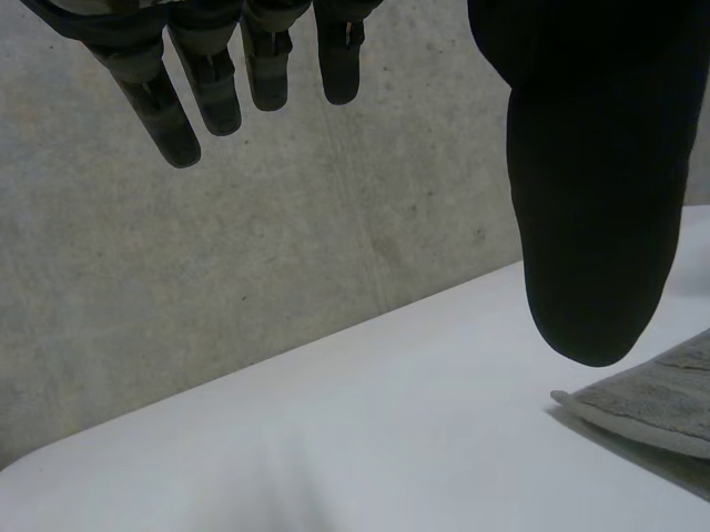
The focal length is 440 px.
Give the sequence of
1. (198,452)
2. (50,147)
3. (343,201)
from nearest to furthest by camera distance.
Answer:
(198,452)
(50,147)
(343,201)

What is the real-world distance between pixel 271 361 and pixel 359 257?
0.700 feet

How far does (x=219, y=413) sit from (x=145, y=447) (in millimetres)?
87

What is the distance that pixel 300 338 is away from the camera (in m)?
0.680

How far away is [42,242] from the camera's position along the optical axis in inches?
21.91

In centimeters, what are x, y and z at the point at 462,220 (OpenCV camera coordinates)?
(18.6, -8.8, 76.6)

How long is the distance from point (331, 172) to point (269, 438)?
0.403m

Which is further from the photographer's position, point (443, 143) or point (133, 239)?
point (443, 143)

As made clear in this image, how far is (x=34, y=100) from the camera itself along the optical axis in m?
0.542

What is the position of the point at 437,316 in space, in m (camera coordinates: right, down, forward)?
(0.122, 0.070, 0.651)

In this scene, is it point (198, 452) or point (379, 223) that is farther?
point (379, 223)

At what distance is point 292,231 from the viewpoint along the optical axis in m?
0.665

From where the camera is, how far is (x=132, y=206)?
588 millimetres

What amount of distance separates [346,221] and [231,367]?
285 mm

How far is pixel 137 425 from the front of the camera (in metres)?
0.560

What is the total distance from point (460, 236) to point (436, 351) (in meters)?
0.293

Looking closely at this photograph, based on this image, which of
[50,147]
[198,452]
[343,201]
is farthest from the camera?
[343,201]

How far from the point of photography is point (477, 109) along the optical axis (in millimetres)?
762

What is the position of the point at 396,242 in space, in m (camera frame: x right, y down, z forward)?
(0.067, -0.046, 0.726)

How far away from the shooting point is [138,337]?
1.975ft

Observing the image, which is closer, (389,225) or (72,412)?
(72,412)

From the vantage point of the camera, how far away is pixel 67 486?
0.464m

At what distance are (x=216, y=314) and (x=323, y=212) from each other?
0.222 metres
